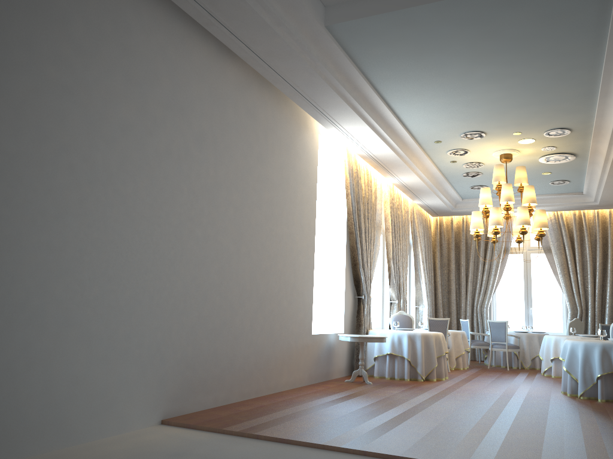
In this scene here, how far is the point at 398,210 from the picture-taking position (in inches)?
496

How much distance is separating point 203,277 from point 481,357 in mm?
10774

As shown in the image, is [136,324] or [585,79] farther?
[585,79]

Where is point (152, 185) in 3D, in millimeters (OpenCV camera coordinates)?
(-1497, -429, 5177)

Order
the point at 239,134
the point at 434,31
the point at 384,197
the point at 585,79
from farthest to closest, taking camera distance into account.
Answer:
the point at 384,197 > the point at 585,79 > the point at 239,134 > the point at 434,31

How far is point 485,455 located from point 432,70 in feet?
15.7

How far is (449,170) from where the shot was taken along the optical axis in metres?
11.6

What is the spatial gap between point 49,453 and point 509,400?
5.87 m

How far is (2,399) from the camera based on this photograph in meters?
3.72

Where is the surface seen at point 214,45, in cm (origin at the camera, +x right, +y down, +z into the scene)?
(-108, -216, 620)

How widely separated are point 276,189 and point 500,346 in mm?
7496

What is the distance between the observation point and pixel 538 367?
40.9ft

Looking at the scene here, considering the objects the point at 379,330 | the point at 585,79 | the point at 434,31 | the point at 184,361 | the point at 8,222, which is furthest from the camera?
the point at 379,330

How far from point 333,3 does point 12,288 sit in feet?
14.5

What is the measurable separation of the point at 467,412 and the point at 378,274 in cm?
628

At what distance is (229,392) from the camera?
6238 mm

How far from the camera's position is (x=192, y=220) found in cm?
572

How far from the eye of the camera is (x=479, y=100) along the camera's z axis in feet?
25.9

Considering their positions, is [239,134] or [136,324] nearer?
[136,324]

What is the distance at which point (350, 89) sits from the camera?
7.40m

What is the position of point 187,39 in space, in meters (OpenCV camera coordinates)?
(-1.29, -2.06, 5.75)

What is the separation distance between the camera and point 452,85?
24.4 feet

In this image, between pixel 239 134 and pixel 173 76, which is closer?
pixel 173 76
